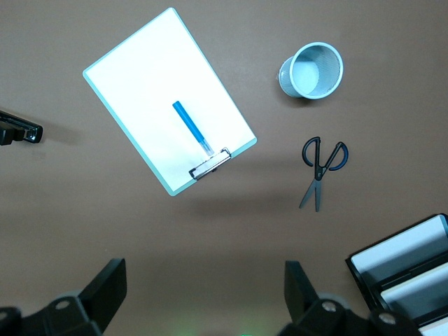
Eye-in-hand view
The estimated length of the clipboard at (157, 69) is 31 cm.
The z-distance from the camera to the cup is 53 cm.
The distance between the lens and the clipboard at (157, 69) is 53 cm.
